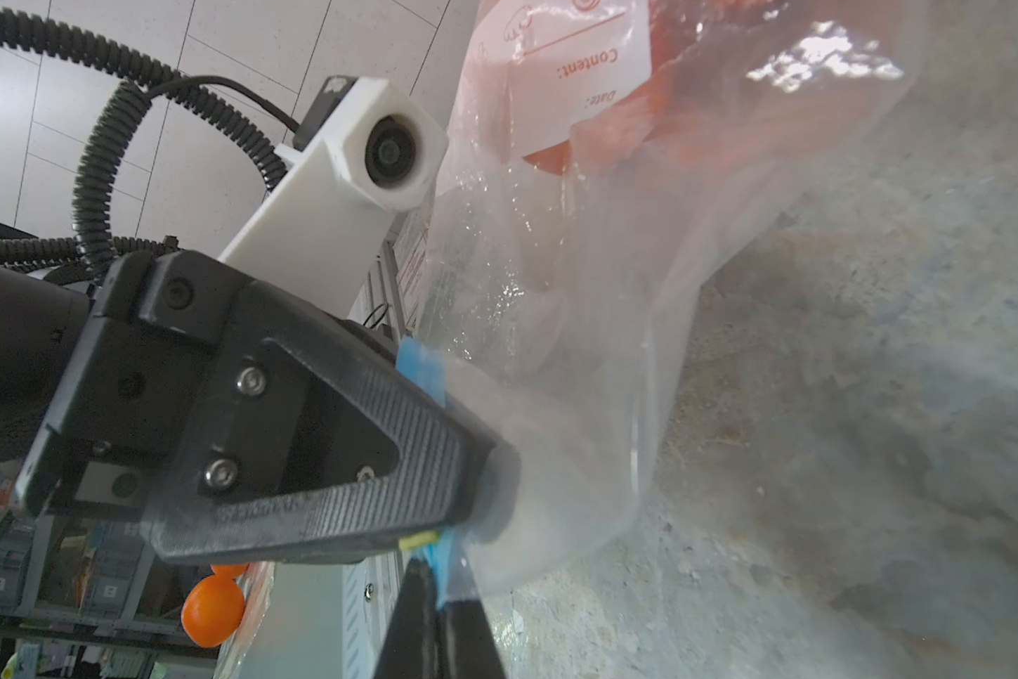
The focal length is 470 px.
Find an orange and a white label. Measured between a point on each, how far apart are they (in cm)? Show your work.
Orange: at (213, 604), depth ~ 61.7 cm
White label: at (575, 4), depth ~ 15.5 cm
Offset in the image plane ~ 58.0 cm
Depth offset = 61.7 - 15.5 = 46.2 cm
Straight-line distance = sqrt(offset in the image plane**2 + depth offset**2) = sqrt(58.0**2 + 46.2**2) = 74.2 cm
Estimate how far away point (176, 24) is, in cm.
53.6
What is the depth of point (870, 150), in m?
0.127
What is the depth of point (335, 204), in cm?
16.0
